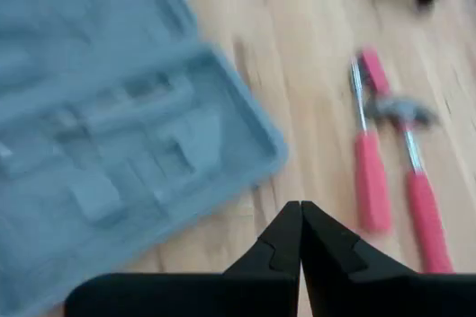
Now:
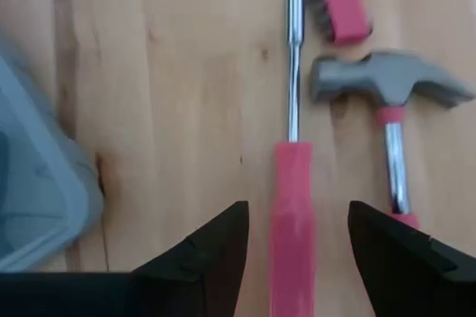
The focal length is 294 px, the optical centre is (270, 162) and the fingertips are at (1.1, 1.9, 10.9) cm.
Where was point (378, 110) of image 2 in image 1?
[400, 125]
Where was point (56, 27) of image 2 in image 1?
[238, 66]
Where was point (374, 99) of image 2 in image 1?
[398, 119]
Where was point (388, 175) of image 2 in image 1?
[409, 155]
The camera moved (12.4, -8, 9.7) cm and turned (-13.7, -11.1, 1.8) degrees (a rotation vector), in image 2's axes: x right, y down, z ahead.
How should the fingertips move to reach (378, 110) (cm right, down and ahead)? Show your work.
Same point in image 1: (400, 125)
Lens distortion: small
Corrected for the turn = (400, 125) rotated by (13.7, 11.1, -1.8) degrees = (485, 34)
Shift in x = 485 − 378 = 107 px
Pixels from centre = 485 − 270 = 215 px
Depth = (focal length × move right − pixels from centre × move ahead) ÷ shift = (294 × 12.4 − 215 × 9.7) ÷ 107 = (3645.6 − 2085.5) ÷ 107 = 1560.1 ÷ 107 = 14.6 cm
Right of the camera = (x − centre x) × depth ÷ focal length = (378 − 270) × 14.6 ÷ 294 = 5.4 cm
Down from the camera = (y − centre y) × depth ÷ focal length = (110 − 162) × 14.6 ÷ 294 = -2.6 cm
Offset = (right, down, depth) − fingertips = (5.4, -2.6, 14.6) − (1.1, 1.9, 10.9) = (4.3, -4.5, 3.7) cm
Would the fingertips close on that exact spot? no
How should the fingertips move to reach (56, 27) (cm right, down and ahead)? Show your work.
Same point in image 1: (238, 66)
Lens distortion: small
Corrected for the turn = (238, 66) rotated by (13.7, 11.1, -1.8) degrees = (290, -19)
Shift in x = 290 − 56 = 234 px
Pixels from centre = 290 − 270 = 20 px
Depth = (focal length × move right − pixels from centre × move ahead) ÷ shift = (294 × 12.4 − 20 × 9.7) ÷ 234 = (3645.6 − 194) ÷ 234 = 3451.6 ÷ 234 = 14.8 cm
Right of the camera ≈ -11.0 cm
Down from the camera ≈ -6.9 cm
Offset = (right, down, depth) − fingertips = (-11.0, -6.9, 14.8) − (1.1, 1.9, 10.9) = (-12.1, -8.8, 3.9) cm
Would the fingertips close on that exact spot? no
